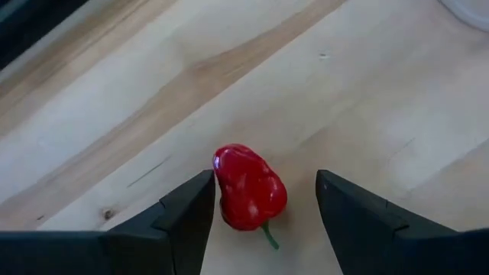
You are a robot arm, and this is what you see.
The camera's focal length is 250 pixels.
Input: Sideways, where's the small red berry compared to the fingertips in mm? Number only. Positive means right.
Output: -8
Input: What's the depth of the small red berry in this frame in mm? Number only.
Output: 95
